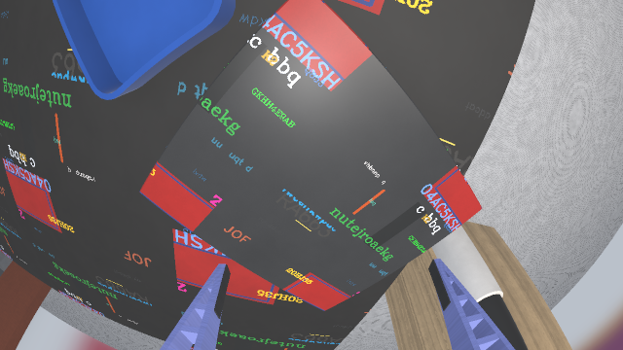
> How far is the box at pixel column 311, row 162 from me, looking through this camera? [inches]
Around 6.2 inches.
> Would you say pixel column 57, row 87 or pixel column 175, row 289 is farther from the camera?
Pixel column 175, row 289.
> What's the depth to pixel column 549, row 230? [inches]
Around 61.4 inches.
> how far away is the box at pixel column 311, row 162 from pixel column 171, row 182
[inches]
Around 3.8 inches.
